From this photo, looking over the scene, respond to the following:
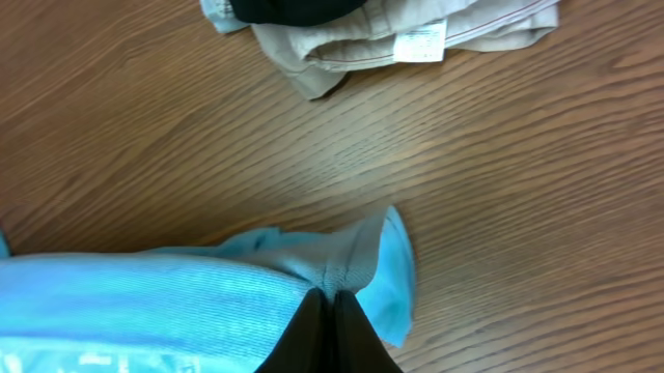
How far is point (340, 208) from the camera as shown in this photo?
1.028 ft

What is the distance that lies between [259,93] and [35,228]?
1.022 ft

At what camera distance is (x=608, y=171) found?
26.9cm

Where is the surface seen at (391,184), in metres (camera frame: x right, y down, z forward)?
(0.056, 0.000, 0.303)

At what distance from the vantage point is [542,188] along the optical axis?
279mm

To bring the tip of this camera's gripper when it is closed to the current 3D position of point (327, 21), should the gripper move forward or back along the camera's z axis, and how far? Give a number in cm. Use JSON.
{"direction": "forward", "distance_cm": 11.3}

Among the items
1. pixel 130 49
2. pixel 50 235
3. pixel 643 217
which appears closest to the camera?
pixel 643 217

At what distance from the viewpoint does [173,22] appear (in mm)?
336

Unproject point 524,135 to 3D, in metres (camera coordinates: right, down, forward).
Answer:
(0.163, -0.042, 0.279)

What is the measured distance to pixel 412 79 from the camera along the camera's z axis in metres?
0.29

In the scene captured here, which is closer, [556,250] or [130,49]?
[556,250]

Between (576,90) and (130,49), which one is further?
(130,49)

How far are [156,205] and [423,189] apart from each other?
0.891ft

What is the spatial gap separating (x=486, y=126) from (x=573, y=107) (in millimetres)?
68

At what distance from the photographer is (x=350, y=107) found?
0.31 m

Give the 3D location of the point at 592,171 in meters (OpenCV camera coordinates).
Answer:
(0.215, -0.011, 0.271)

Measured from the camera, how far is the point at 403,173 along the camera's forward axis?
300 millimetres

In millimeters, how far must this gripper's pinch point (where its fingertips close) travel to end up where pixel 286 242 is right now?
223

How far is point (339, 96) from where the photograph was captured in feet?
1.01

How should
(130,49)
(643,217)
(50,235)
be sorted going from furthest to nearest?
(50,235), (130,49), (643,217)

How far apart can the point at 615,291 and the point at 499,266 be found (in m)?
0.09

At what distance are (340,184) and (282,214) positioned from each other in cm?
6.4

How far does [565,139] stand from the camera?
273mm

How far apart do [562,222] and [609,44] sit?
146 mm

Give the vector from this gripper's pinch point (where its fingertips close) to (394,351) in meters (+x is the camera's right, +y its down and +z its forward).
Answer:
(0.061, 0.120, 0.216)

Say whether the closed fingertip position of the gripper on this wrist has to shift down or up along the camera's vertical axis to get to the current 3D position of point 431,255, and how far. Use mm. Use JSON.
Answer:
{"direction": "down", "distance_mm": 28}
